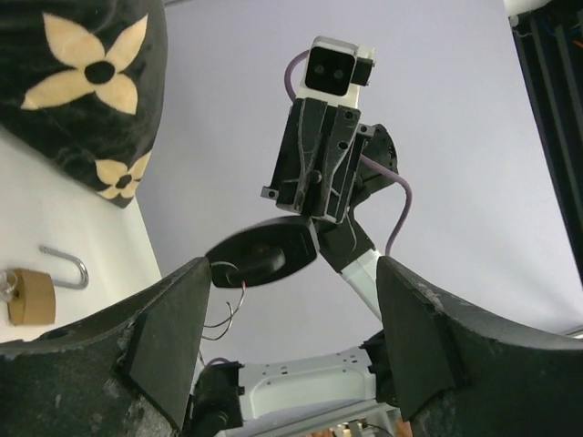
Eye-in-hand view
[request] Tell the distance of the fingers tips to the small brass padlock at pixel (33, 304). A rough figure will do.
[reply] Approx. 34 cm
